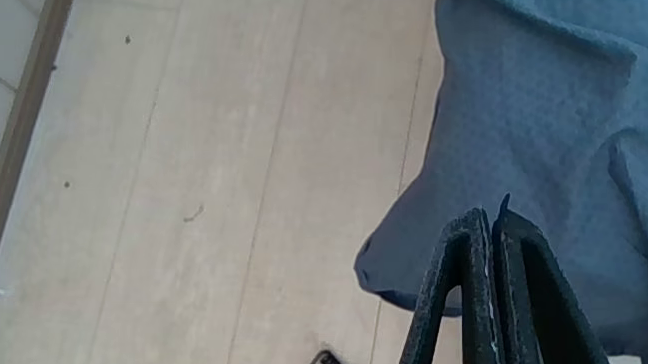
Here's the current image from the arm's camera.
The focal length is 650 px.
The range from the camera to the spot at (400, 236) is 459 millimeters.
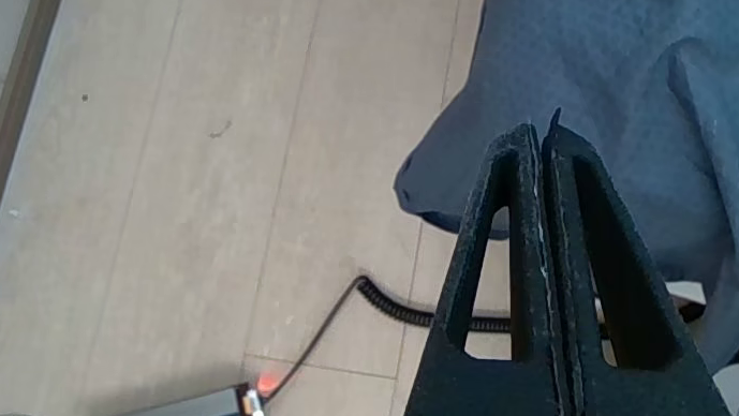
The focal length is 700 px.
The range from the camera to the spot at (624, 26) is 337 millimeters.
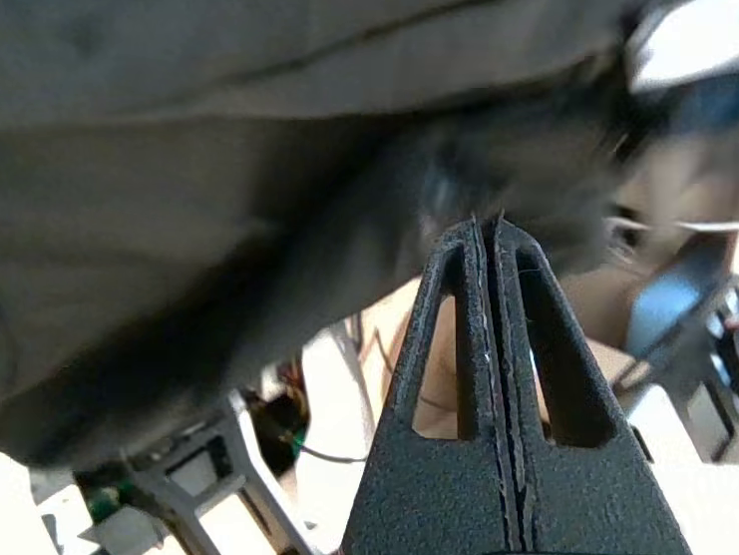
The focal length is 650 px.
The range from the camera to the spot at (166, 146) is 216 millimeters.
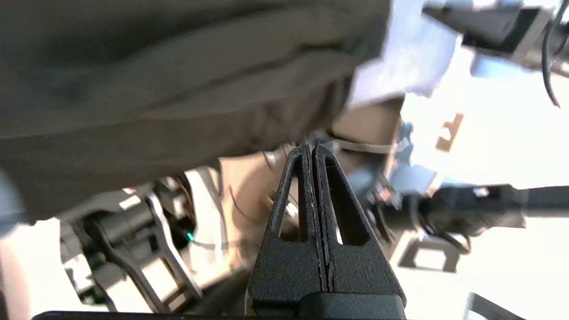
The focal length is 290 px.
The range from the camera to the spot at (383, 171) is 1395 millimeters.
